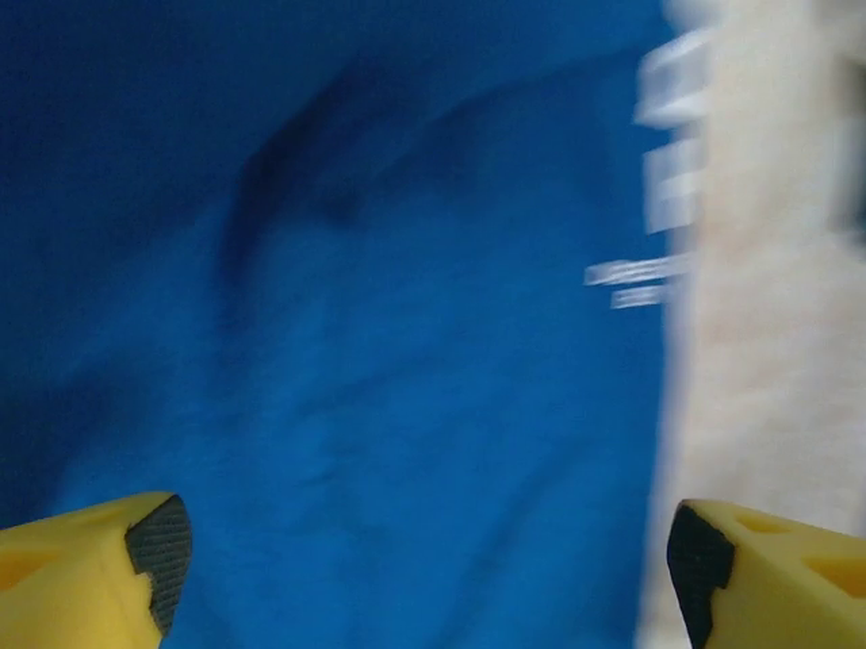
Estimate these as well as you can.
Which way is the blue cloth at (305, 226), left or right of the gripper jaws? Left.
Along the approach vector, what's the offset from the TCP to the blue cloth at (305, 226)? Use mm. No need to be exact. 53 mm.
